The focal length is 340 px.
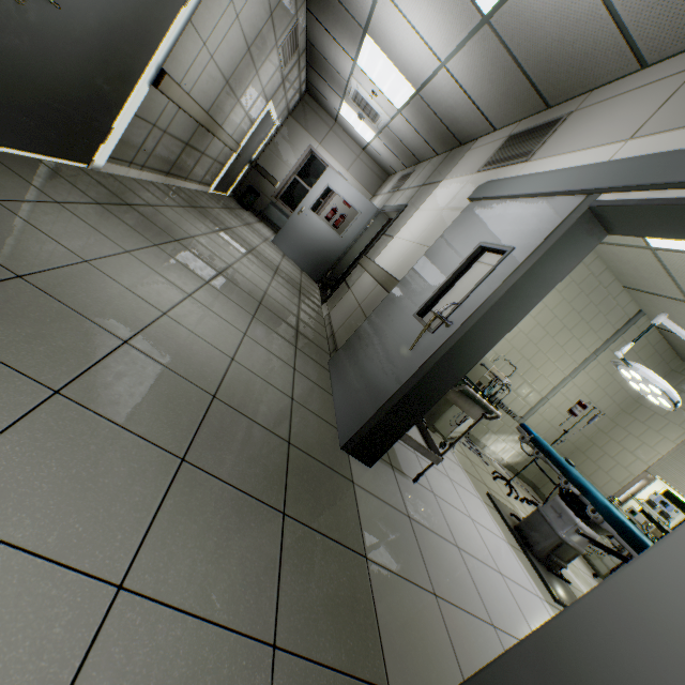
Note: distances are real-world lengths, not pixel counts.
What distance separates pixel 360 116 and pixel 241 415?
749 centimetres

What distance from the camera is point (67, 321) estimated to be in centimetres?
152

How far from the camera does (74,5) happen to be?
2074 mm

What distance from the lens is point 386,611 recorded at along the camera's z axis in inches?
58.7

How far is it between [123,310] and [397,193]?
20.9ft

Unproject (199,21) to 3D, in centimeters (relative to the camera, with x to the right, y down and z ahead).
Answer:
(-135, -303, 324)

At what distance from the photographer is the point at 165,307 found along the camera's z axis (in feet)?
7.25

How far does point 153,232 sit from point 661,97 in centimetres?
380

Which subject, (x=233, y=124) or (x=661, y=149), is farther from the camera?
(x=233, y=124)

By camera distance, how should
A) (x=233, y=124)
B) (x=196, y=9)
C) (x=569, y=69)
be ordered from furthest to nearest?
(x=233, y=124), (x=196, y=9), (x=569, y=69)

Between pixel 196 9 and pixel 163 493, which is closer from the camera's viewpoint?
pixel 163 493

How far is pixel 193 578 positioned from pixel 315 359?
99.4 inches

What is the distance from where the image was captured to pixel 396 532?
2.04 m

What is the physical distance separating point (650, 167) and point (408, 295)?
1735 mm

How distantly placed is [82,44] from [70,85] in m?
0.29

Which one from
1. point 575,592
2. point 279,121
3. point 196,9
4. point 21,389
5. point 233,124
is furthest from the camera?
point 279,121

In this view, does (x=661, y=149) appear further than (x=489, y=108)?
No

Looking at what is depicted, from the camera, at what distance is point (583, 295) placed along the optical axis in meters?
5.13

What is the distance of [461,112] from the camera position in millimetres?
4449

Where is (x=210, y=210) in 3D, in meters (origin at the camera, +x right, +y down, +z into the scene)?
(-2.24, -2.24, 5.80)

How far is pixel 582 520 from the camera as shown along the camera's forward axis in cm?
321

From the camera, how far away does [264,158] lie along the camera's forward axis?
9336mm

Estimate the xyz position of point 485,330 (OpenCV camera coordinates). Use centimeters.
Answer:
(90, -8, 215)
